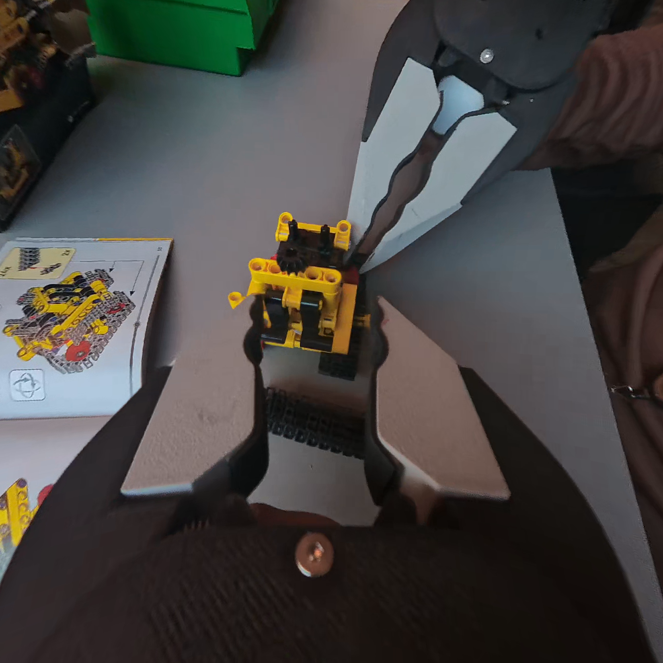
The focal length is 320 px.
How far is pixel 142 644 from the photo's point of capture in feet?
0.133

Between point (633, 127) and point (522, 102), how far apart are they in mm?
206

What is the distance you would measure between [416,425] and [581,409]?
0.179 m

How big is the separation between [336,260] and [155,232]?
0.457 feet

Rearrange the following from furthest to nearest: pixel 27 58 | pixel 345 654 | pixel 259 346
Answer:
pixel 27 58, pixel 259 346, pixel 345 654

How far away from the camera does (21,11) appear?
0.591 ft

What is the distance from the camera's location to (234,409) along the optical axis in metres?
0.078

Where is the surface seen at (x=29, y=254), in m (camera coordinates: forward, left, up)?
(0.195, 0.192, 0.049)

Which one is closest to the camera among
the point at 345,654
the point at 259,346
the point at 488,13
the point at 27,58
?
the point at 345,654

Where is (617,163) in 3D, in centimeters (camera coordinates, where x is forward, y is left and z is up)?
(35.6, -30.1, 17.9)

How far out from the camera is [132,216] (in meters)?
0.222

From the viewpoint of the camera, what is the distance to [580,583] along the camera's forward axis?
0.052 meters

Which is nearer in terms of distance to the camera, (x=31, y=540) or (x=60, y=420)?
(x=31, y=540)

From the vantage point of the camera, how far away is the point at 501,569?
0.050 m

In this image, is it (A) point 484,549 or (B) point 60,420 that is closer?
(A) point 484,549

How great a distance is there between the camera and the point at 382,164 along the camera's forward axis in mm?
169

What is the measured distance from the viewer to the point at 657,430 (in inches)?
9.06

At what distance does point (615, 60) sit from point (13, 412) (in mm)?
453

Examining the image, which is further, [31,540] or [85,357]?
[85,357]

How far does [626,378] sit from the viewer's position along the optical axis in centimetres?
24.8

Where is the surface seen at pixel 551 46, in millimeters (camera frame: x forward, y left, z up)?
(148, -97, 127)

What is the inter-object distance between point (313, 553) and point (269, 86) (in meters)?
0.363
